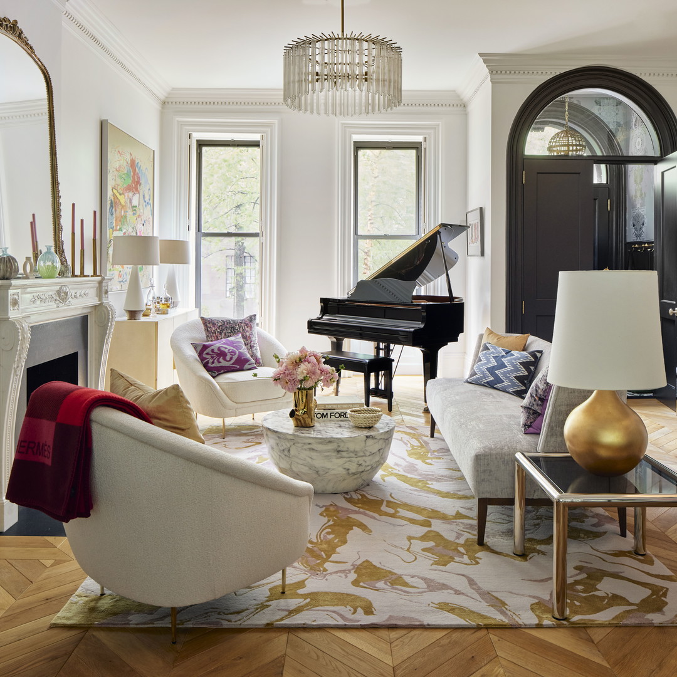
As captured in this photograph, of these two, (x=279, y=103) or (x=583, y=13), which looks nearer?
(x=583, y=13)

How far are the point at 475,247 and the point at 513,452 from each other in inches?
167

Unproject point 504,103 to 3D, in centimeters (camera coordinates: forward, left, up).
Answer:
(607, -160, 226)

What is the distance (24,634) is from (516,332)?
5158 mm

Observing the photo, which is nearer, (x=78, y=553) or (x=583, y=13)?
(x=78, y=553)

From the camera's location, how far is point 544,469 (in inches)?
94.5

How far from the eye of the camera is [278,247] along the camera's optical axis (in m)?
7.27

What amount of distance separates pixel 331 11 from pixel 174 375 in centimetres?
349

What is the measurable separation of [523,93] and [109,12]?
12.3ft

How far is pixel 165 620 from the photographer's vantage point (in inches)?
87.5

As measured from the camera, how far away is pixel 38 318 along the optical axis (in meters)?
3.34

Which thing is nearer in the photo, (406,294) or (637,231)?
(406,294)

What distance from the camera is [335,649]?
206 cm

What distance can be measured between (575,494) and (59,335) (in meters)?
2.96

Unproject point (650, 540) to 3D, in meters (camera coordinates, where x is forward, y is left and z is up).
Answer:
(2.93, -1.45, -0.94)

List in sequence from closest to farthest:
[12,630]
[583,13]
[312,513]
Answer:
[12,630]
[312,513]
[583,13]

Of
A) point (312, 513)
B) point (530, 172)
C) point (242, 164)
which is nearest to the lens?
point (312, 513)

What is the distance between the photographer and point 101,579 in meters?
2.13

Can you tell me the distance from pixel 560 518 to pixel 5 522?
8.31ft

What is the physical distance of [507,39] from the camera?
219 inches

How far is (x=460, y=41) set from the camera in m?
5.59

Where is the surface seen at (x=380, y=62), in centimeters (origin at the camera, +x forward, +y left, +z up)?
(374, -25, 164)

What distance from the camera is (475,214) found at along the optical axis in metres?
6.71
